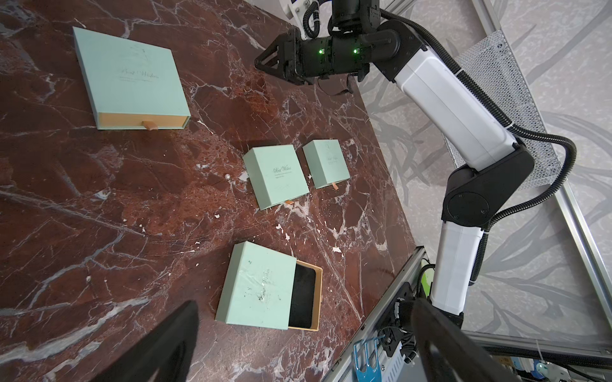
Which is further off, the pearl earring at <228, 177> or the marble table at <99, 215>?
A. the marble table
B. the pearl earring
B
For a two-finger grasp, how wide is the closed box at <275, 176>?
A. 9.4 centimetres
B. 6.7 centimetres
A
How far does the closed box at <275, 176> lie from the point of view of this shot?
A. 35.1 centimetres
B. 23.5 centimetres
A
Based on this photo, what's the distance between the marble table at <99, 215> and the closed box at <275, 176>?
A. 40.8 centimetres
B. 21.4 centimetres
B
